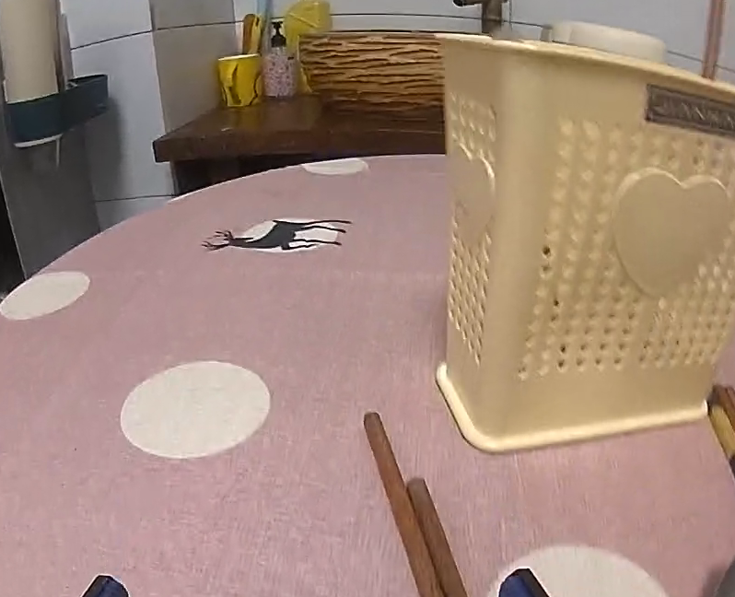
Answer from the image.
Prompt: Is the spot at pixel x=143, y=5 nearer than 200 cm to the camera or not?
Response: Yes

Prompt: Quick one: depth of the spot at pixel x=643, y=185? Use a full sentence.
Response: Seen from the camera, the spot at pixel x=643, y=185 lies at a depth of 17.2 cm.

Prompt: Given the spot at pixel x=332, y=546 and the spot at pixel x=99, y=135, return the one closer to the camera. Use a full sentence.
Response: For the spot at pixel x=332, y=546 versus the spot at pixel x=99, y=135, closer to the camera is the spot at pixel x=332, y=546.

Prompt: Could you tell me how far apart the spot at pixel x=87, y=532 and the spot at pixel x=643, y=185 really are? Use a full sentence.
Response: The distance of the spot at pixel x=87, y=532 from the spot at pixel x=643, y=185 is about 23.5 cm.

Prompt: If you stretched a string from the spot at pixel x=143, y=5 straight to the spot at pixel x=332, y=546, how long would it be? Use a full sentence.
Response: A string stretched from the spot at pixel x=143, y=5 to the spot at pixel x=332, y=546 would measure 90.6 cm.

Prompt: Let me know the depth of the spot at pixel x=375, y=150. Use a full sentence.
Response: From the viewpoint of this photo, the spot at pixel x=375, y=150 is 80.9 cm away.

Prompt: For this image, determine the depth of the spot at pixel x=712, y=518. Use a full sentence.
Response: The z-distance from the camera to the spot at pixel x=712, y=518 is 18.8 cm.

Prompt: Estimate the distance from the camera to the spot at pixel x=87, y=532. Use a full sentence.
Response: The spot at pixel x=87, y=532 sits 18.0 cm from the camera.

